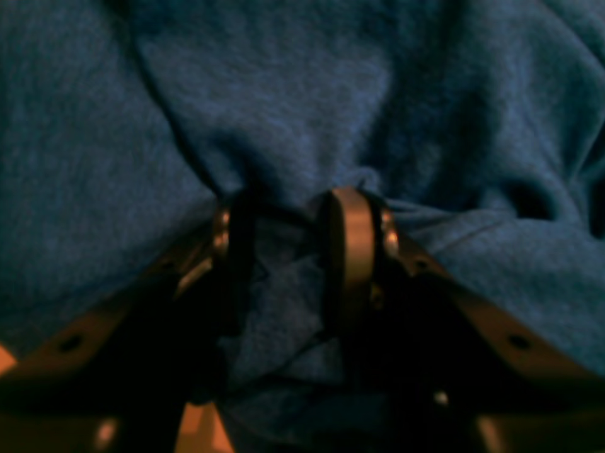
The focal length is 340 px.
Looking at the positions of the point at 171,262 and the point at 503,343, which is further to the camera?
the point at 171,262

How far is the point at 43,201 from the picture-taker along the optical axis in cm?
9.5

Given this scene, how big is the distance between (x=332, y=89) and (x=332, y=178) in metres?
0.030

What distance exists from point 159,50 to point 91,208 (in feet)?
0.170

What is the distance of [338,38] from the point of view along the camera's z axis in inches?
4.37

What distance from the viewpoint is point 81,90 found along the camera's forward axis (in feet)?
0.319

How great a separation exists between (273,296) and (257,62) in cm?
7.3

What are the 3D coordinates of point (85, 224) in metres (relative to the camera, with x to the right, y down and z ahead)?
(-0.062, 0.000, 0.097)

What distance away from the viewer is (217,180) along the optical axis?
10.4 centimetres

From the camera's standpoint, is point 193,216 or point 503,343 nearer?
point 503,343

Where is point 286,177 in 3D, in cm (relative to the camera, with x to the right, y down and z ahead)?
(-0.5, -1.5, 10.3)

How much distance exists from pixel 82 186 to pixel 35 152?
0.016 metres

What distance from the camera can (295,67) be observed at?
4.31 inches

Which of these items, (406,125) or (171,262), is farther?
(406,125)

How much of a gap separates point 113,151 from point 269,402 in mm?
86

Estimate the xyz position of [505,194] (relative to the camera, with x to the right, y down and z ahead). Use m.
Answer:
(0.066, -0.010, 0.112)

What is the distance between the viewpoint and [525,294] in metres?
0.101

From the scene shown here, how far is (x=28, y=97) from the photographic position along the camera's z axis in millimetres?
95

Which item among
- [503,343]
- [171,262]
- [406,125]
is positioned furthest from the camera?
[406,125]

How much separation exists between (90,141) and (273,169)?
53 mm

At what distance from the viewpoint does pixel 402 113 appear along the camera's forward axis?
11.4cm

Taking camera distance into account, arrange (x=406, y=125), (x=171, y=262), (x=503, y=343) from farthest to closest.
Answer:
(x=406, y=125) > (x=171, y=262) > (x=503, y=343)

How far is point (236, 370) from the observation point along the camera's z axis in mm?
95
